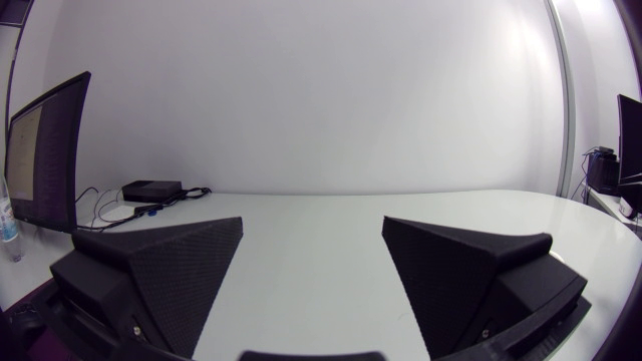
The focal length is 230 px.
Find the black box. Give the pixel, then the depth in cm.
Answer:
(150, 189), 65.0 cm

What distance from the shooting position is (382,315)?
0.829 ft

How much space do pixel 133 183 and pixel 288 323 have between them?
83.5cm

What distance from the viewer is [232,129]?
76.5 cm

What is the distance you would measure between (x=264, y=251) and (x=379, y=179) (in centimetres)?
49.9

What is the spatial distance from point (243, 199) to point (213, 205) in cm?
11.1

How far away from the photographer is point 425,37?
2.152ft

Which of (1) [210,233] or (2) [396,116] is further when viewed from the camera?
(2) [396,116]

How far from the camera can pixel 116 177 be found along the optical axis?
0.825m

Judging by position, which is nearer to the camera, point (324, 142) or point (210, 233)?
point (210, 233)

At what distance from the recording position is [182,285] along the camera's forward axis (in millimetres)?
56

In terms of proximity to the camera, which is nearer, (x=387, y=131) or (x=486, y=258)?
(x=486, y=258)

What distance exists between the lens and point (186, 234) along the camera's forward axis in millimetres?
63

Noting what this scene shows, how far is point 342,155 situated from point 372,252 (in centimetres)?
40.1

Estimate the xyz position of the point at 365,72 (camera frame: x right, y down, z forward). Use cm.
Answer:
(18.5, -30.1, 70.4)

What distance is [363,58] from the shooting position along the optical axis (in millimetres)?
692

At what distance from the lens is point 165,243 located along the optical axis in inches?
2.06

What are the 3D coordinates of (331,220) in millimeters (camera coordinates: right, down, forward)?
(56, 151, 590)
